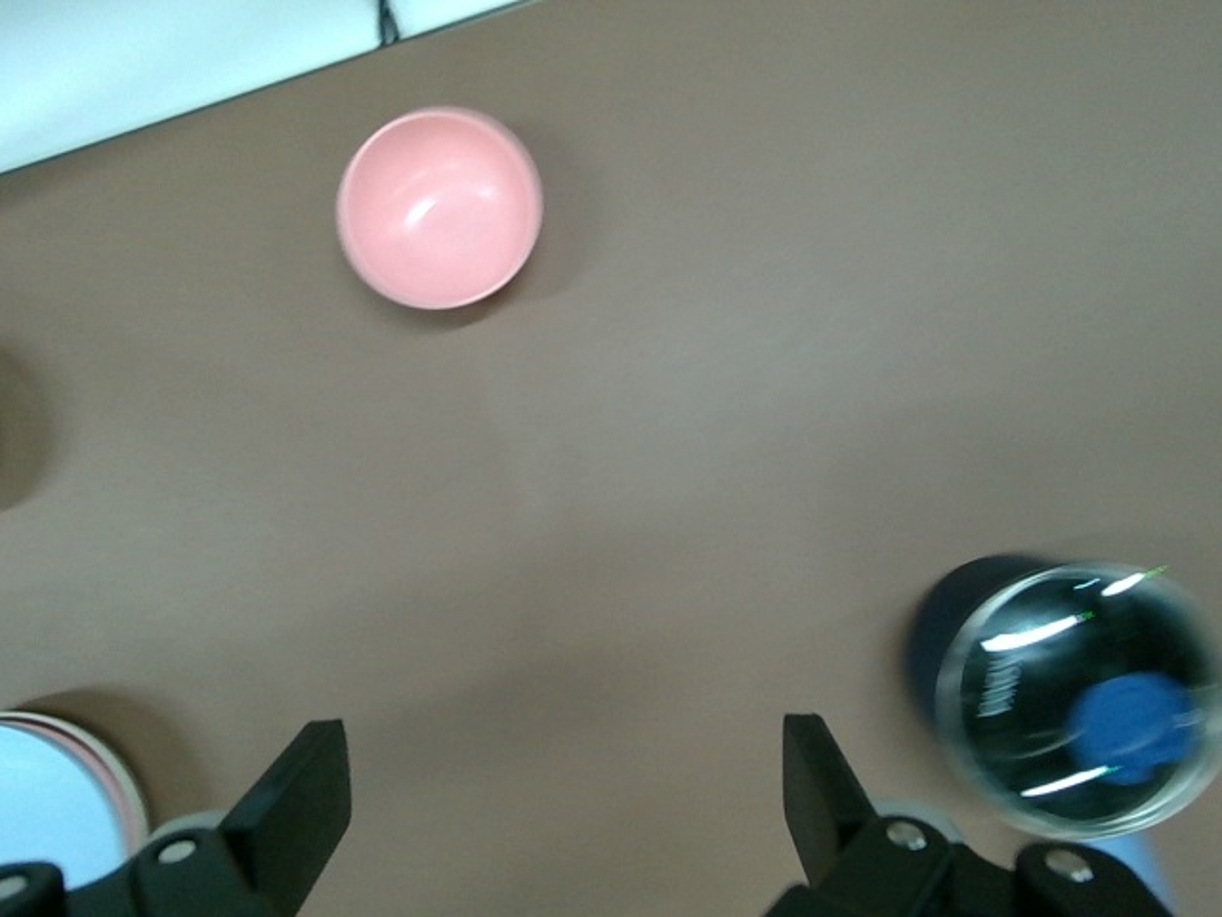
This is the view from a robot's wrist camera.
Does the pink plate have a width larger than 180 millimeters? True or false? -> false
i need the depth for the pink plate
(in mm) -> 545 millimeters
